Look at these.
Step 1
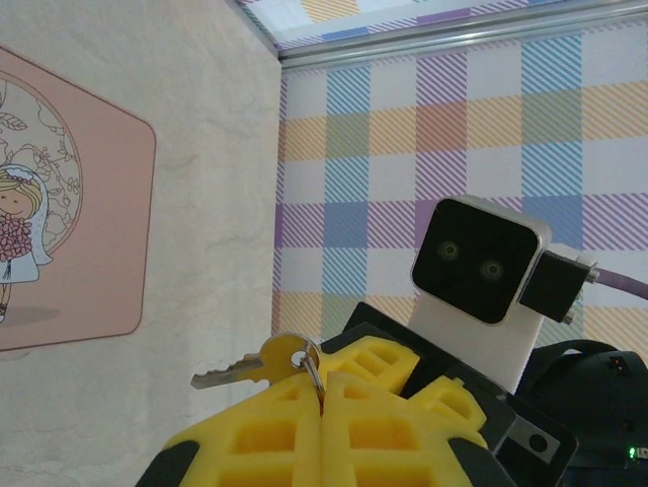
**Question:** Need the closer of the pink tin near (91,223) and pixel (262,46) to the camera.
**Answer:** the pink tin near (91,223)

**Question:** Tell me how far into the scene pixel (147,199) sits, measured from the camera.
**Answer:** approx. 13.0 in

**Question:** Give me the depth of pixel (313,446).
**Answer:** approx. 2.4 in

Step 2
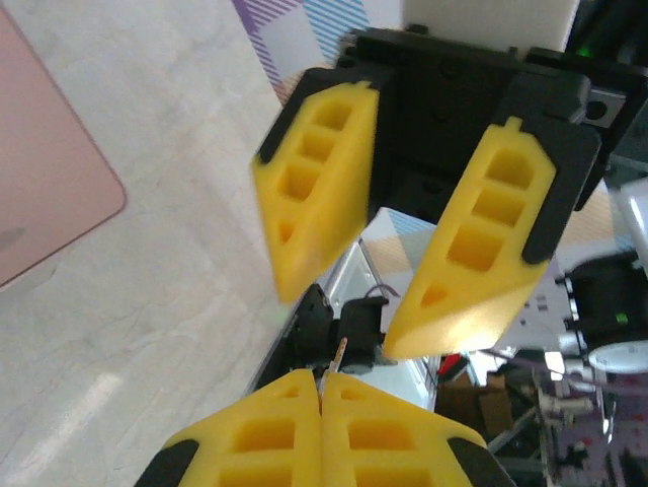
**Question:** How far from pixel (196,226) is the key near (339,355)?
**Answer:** approx. 8.8 in

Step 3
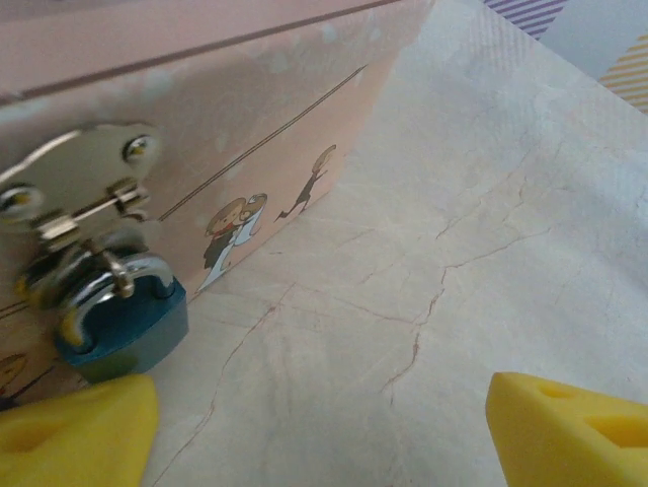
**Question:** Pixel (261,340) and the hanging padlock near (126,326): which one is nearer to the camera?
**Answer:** the hanging padlock near (126,326)

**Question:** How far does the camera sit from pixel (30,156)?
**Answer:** approx. 1.8 in

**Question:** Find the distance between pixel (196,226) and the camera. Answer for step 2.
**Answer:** approx. 17.6 in

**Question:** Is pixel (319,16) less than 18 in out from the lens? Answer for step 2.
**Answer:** no

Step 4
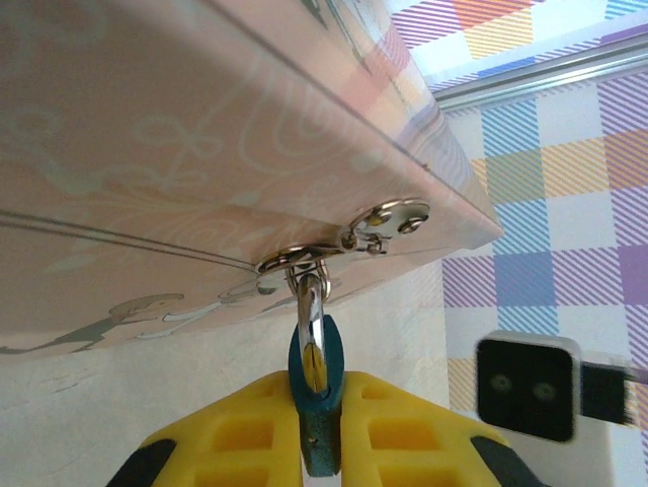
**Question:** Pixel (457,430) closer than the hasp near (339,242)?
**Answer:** yes

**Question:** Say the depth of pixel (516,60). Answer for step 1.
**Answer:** approx. 26.7 in

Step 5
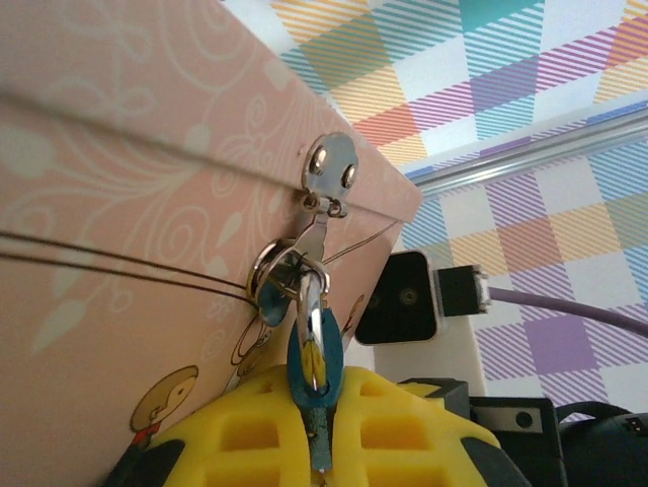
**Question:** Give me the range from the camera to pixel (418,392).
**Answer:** approx. 5.3 in

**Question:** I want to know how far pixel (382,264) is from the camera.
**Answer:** approx. 6.4 in

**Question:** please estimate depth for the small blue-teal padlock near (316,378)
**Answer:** approx. 2.9 in

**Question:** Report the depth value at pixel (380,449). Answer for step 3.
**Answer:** approx. 4.6 in

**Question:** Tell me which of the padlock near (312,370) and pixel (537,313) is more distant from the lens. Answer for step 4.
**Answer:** pixel (537,313)

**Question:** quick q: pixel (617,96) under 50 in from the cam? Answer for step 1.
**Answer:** yes

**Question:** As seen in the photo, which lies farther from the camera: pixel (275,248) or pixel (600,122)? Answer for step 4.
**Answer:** pixel (600,122)

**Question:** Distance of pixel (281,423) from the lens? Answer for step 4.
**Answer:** approx. 2.7 in

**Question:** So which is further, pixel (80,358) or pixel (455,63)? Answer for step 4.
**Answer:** pixel (455,63)

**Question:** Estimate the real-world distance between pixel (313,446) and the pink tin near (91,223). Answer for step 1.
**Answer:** approx. 10.9 in

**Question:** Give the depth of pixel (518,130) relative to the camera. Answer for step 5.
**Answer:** approx. 26.9 in

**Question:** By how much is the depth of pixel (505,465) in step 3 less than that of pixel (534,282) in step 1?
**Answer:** 2.5 in

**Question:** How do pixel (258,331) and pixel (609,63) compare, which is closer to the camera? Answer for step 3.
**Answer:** pixel (258,331)

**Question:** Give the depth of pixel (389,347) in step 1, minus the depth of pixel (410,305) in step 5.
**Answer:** -1.5 in

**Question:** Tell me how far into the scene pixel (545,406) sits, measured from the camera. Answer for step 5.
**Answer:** approx. 6.1 in

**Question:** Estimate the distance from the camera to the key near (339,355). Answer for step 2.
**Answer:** approx. 18.6 in

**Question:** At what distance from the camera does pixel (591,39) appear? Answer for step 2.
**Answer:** approx. 6.6 in

